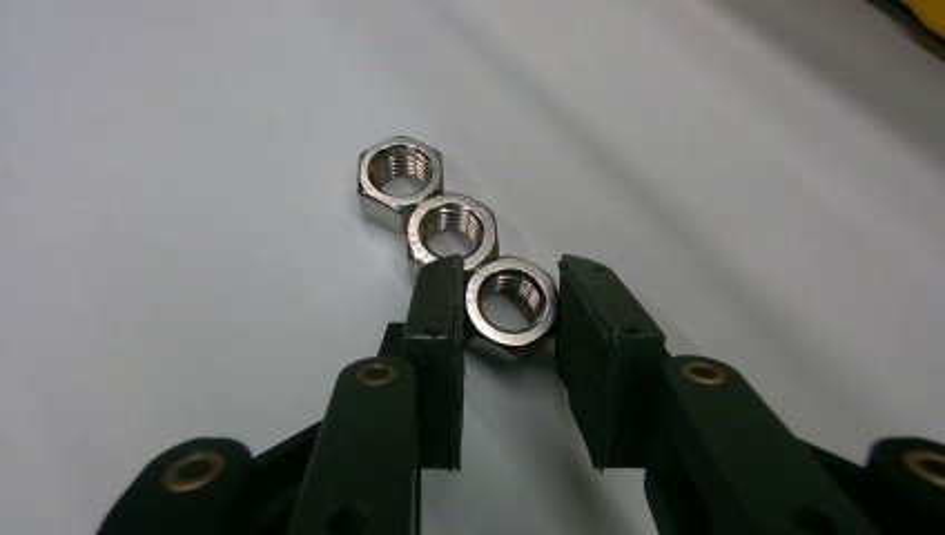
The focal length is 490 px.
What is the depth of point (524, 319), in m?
0.100
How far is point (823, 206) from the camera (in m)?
0.134
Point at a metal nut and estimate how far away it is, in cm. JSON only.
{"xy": [446, 212], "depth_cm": 10.3}
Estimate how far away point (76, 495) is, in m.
0.093
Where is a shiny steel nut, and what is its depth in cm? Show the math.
Location: (397, 159)
Opposite edges: (401, 137), (401, 230)
Size in the image = 230 - 137 = 93 px
Real size ≈ 2.3 cm
Depth = focal length × real size / size in the image = 490 × 2.3 / 93 = 12.1 cm
